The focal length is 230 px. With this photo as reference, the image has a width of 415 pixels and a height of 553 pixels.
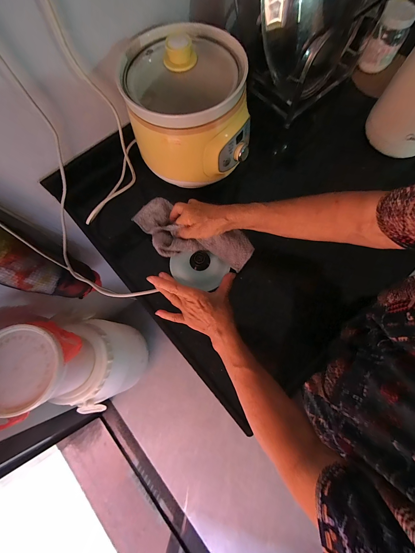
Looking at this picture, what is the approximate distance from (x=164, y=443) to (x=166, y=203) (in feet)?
3.534

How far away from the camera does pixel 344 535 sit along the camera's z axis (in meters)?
0.186

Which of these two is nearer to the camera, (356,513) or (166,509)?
(356,513)

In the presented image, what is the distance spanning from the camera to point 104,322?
2.956ft

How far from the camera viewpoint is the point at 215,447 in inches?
42.65

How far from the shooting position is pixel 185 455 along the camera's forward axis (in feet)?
3.425

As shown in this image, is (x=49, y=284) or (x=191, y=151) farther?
(x=49, y=284)

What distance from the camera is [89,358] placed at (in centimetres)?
73.9

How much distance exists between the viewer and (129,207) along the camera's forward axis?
638mm

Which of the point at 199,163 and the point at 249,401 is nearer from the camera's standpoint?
the point at 249,401

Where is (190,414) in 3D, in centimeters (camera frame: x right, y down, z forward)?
(-8.3, 68.2, 115.1)

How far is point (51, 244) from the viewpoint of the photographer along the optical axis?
554mm

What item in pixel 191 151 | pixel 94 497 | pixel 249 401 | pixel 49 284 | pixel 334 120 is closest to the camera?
pixel 249 401

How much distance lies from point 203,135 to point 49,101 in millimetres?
257

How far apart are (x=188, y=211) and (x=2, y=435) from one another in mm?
733

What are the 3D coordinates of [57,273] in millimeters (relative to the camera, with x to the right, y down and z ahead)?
(-342, -7, 537)

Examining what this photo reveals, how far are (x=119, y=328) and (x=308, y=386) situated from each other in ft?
2.486

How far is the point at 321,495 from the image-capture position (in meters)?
0.217

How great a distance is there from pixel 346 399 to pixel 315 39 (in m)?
0.564

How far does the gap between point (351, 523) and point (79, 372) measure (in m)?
0.730

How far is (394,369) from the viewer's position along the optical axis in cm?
22.8

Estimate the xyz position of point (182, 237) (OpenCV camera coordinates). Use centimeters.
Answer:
(-4.5, -6.9, 41.6)

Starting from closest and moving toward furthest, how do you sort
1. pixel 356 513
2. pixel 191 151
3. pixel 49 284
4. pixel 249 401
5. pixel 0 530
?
pixel 356 513 → pixel 249 401 → pixel 191 151 → pixel 49 284 → pixel 0 530
